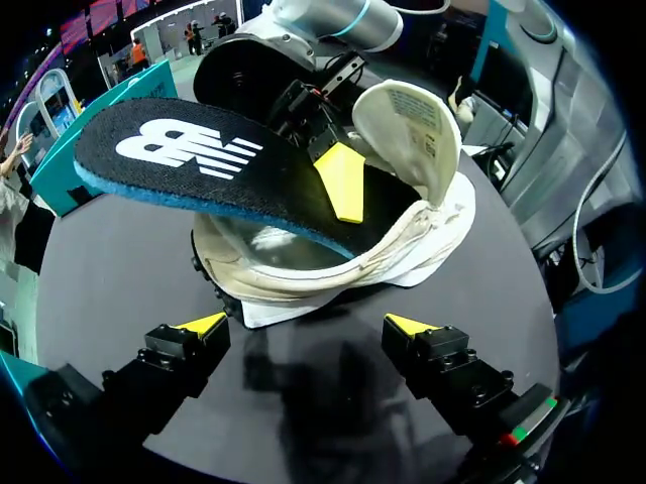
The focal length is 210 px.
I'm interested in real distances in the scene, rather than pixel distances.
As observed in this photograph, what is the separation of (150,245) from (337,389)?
253mm

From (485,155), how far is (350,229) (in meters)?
0.835

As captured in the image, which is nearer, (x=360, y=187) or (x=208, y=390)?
(x=360, y=187)

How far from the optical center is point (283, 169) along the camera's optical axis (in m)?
0.089

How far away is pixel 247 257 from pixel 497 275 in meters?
0.283

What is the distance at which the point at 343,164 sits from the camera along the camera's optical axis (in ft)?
0.338

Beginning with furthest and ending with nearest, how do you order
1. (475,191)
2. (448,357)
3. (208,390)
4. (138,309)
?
(475,191), (138,309), (208,390), (448,357)

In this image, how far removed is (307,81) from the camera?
0.419 feet

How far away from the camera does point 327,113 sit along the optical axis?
0.117 metres

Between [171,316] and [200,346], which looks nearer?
[200,346]

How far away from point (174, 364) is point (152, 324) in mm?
167

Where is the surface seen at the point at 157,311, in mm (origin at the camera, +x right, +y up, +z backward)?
(-162, -72, -167)

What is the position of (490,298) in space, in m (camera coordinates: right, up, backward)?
(0.205, -0.068, -0.183)

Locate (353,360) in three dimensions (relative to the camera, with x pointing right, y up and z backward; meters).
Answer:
(0.032, -0.101, -0.159)

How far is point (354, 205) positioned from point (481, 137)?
48.88 inches

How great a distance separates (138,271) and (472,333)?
0.379 metres

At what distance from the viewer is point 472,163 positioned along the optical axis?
0.301 metres

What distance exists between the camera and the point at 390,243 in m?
0.111

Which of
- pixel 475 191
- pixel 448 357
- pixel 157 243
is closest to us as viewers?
pixel 448 357

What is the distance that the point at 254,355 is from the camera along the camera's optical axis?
0.517ft

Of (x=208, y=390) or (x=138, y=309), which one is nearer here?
(x=208, y=390)

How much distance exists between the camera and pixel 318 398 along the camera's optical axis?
5.58 inches

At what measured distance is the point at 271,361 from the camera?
0.512 ft
